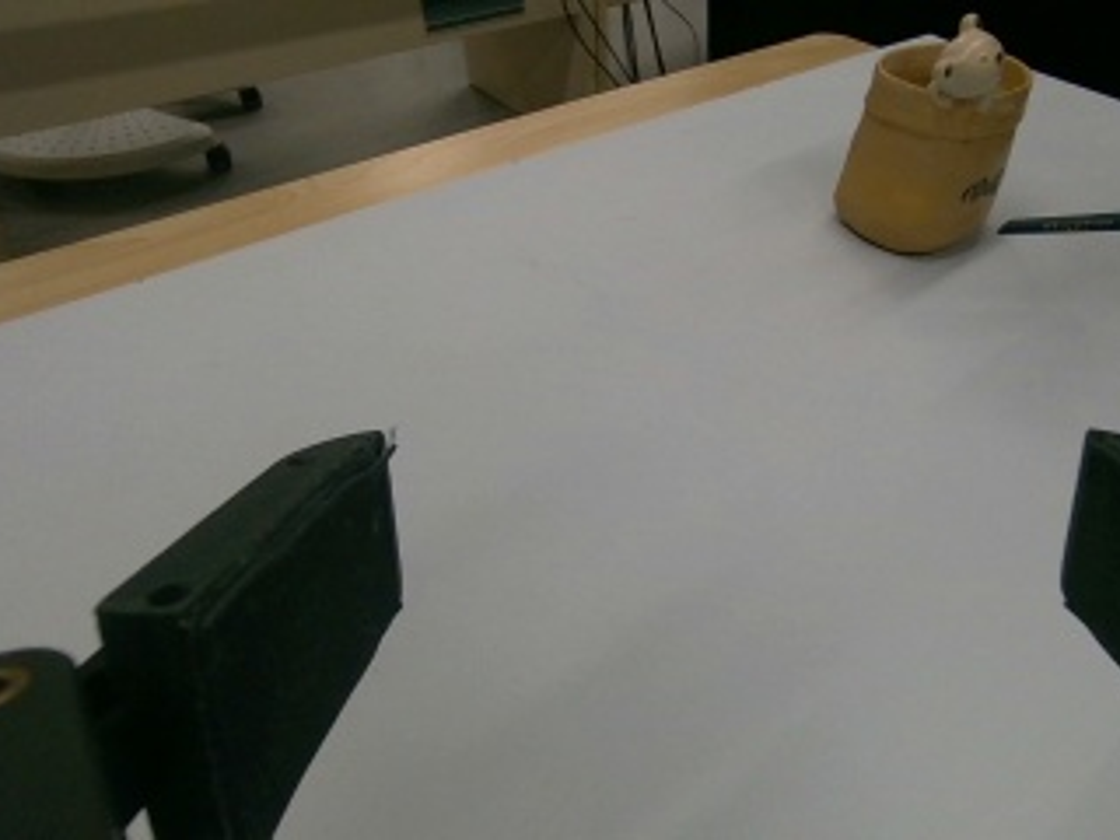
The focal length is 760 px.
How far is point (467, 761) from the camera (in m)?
0.196
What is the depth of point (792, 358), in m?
0.318
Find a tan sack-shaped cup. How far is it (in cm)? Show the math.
Pixel: (932, 141)
Endpoints: (860, 124), (1003, 170)
Apparent span = sqrt((1003 - 860)^2 + (170 - 124)^2) = 150 px
Physical span ≈ 7.1 cm
Distance = focal length * physical span / apparent span = 760 * 7.1 / 150 = 36.0 cm
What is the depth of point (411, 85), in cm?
204.3
